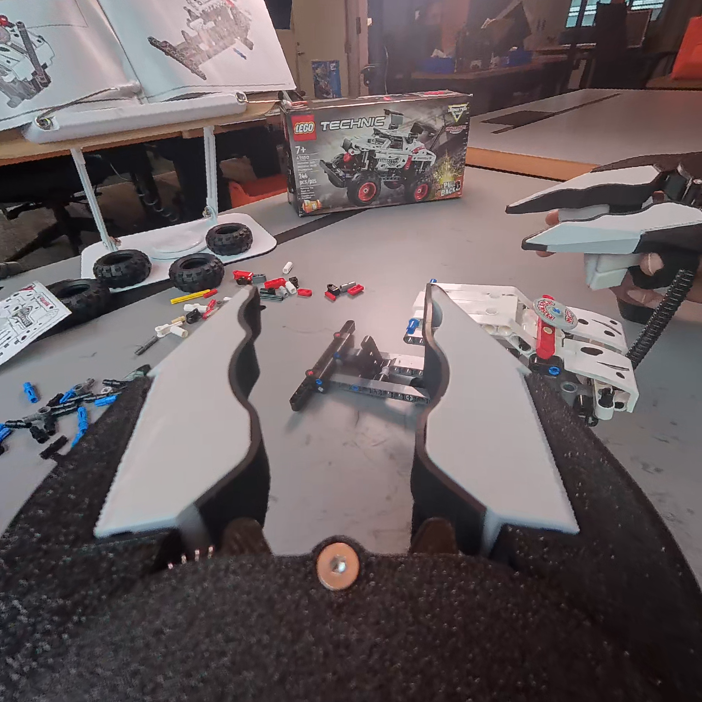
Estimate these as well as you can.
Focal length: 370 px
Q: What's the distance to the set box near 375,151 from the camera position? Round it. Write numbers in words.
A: Fifty-one centimetres.
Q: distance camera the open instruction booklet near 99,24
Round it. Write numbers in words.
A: Thirty-two centimetres.
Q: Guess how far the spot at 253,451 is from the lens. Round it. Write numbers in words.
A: Seven centimetres.
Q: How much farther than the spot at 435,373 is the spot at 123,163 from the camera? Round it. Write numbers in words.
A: One hundred thirty-four centimetres.
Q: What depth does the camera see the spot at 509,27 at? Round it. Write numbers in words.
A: Two hundred eighty-two centimetres.
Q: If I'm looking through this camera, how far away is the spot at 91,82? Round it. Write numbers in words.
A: Thirty-one centimetres.
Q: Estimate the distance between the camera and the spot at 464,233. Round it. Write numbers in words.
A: Forty-eight centimetres.
